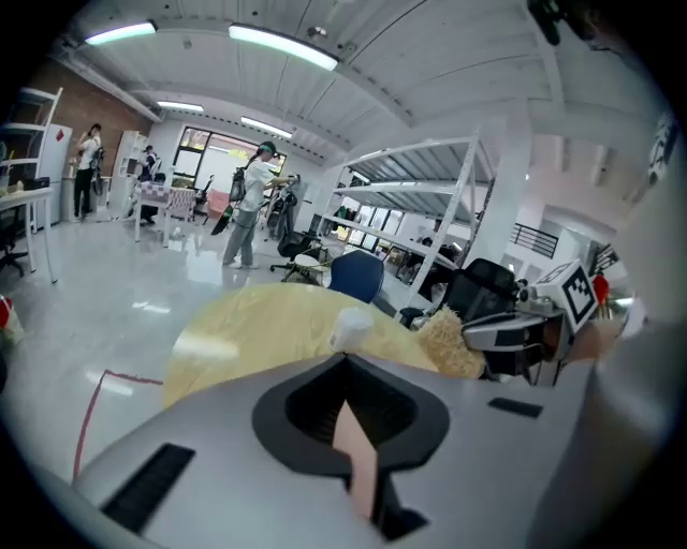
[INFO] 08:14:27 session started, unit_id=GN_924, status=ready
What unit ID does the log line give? GN_924
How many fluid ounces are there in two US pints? There are 32 US fluid ounces in two US pints.
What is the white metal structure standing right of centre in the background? A shelving rack
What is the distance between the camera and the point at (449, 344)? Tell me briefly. Depth: 0.16 metres.
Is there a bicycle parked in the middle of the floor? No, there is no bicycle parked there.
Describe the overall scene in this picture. This is a fisheye view of a bright indoor workspace with a shiny pale floor and strip lights on the ceiling. Several people are standing or working in the background among desks, chairs and shelves. A round yellowish table sits just beyond the grey and black gripper in the foreground.
